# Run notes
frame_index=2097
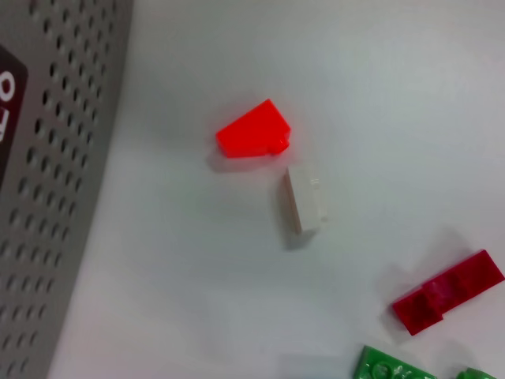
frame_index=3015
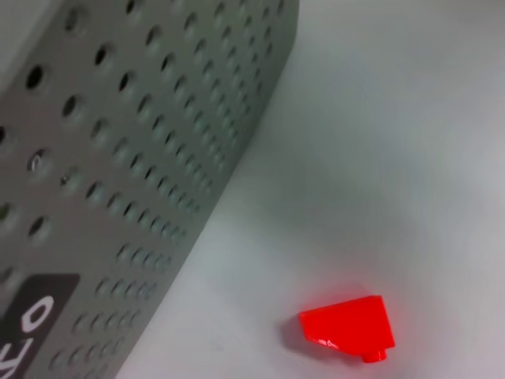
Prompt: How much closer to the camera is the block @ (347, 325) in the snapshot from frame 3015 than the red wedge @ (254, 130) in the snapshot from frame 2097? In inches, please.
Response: 2 inches

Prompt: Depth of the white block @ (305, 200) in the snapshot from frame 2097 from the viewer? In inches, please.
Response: about 9 inches

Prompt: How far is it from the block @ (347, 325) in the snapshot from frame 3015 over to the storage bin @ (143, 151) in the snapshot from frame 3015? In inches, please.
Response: about 4 inches

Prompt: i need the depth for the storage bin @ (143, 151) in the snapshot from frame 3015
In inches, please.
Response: about 4 inches

